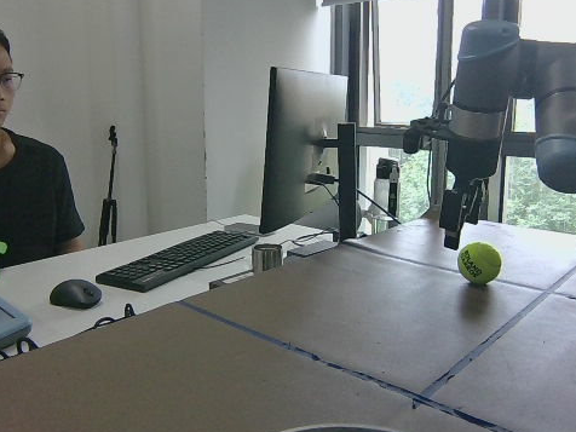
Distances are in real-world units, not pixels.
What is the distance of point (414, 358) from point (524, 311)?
0.234m

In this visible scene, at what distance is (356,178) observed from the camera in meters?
1.284

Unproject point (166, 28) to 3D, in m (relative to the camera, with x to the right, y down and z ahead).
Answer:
(-0.529, -0.817, 2.432)

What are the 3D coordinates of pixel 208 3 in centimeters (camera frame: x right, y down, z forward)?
(-33.3, -89.4, 233.4)

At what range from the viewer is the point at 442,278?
0.929m

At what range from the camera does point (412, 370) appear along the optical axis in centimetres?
62.8

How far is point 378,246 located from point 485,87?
0.483 metres

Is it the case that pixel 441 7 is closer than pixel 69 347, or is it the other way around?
pixel 69 347

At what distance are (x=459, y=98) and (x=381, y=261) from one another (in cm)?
37.5

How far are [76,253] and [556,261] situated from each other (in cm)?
109.4

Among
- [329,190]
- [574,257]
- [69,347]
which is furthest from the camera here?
[329,190]

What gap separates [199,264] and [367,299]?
565 mm

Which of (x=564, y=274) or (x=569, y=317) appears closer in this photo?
(x=569, y=317)

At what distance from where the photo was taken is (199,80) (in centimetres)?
237.7

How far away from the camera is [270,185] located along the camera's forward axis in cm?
106.5

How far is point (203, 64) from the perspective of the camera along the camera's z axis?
92.32 inches

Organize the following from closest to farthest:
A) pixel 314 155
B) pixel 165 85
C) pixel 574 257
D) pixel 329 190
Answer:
pixel 574 257 → pixel 314 155 → pixel 329 190 → pixel 165 85

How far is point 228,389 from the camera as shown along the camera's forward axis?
0.596m

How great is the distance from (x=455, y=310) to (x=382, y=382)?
24.3 cm

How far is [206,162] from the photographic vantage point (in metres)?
2.437

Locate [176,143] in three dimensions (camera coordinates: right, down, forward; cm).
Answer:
(-50.1, -32.6, 252.5)

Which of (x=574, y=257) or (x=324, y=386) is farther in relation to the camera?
(x=574, y=257)

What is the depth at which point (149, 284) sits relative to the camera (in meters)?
1.168
